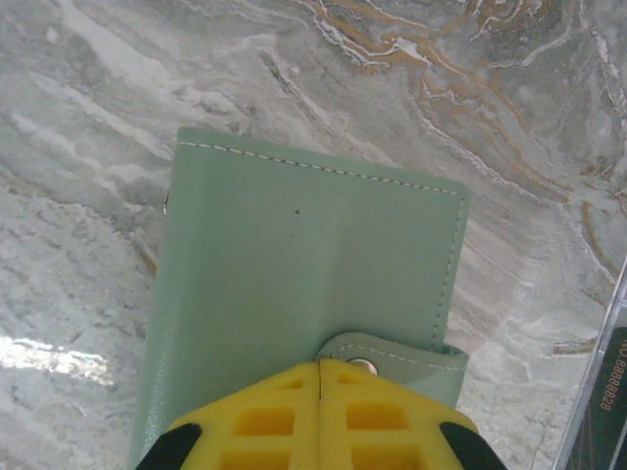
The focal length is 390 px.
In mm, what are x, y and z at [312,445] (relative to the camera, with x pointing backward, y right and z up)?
(-58, 0, -32)

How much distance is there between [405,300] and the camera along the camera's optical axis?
0.331 feet

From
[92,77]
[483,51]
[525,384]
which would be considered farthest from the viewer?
[525,384]

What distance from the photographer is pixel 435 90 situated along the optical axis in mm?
106

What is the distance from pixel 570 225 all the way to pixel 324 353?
0.092m

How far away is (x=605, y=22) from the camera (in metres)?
0.117

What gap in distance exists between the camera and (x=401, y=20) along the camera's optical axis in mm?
101

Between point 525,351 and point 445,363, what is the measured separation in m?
0.047

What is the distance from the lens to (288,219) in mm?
92

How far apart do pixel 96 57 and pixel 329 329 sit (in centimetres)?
8.2

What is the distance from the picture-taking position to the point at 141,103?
0.088 metres

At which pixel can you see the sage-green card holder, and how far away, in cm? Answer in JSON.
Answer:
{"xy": [295, 266], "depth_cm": 9.4}

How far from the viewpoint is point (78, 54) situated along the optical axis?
3.30 inches

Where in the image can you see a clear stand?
(590, 394)

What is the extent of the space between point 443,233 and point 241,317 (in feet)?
0.185

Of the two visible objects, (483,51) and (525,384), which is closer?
(483,51)

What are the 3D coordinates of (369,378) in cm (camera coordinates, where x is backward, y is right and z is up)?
(-8.0, 1.2, -3.0)

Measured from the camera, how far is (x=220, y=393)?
0.301ft

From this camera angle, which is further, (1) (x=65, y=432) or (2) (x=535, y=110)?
(2) (x=535, y=110)
